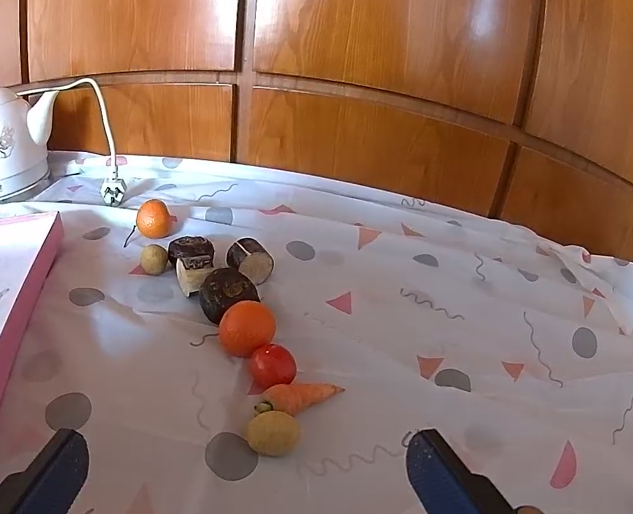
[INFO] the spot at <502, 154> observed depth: 0.511 m
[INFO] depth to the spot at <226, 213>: 0.420 m
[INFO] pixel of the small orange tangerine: <153, 219>
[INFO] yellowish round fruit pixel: <273, 432>
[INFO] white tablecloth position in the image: <383, 266>
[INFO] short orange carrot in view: yep
